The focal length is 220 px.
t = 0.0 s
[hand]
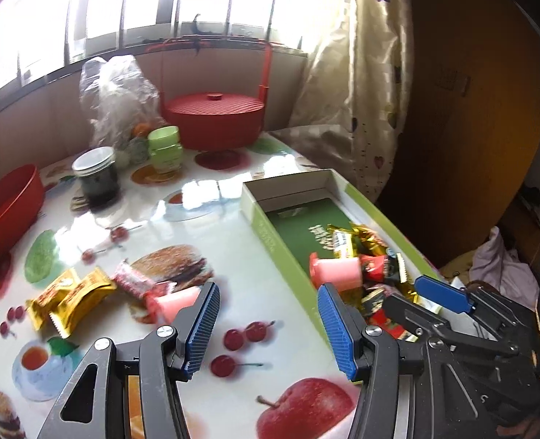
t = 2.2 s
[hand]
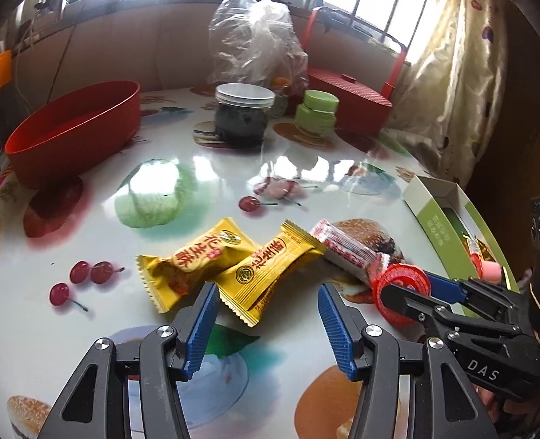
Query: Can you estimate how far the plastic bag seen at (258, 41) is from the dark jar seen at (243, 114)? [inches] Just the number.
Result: 5.4
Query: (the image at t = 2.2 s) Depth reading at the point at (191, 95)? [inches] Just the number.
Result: 13.7
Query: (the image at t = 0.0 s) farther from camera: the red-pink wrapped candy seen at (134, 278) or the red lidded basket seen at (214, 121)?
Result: red lidded basket
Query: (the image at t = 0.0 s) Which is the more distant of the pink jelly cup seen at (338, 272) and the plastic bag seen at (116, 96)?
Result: plastic bag
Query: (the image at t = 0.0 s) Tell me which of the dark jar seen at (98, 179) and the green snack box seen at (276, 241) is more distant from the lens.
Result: dark jar
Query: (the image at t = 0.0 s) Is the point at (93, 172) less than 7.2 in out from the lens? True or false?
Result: False.
